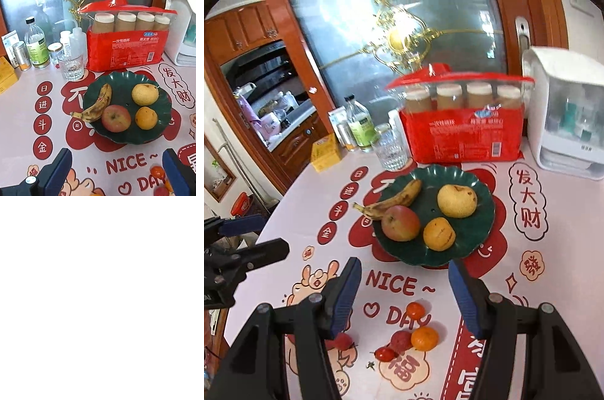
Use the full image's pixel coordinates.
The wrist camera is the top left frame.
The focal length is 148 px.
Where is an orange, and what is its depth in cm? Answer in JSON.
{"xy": [146, 118], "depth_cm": 33.2}
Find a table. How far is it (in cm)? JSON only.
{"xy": [3, 132], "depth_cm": 33.2}
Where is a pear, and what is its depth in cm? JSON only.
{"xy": [145, 94], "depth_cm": 36.6}
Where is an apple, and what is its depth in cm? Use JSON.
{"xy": [116, 118], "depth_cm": 31.9}
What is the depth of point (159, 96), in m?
0.42
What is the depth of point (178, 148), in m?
0.35
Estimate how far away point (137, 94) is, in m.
0.37
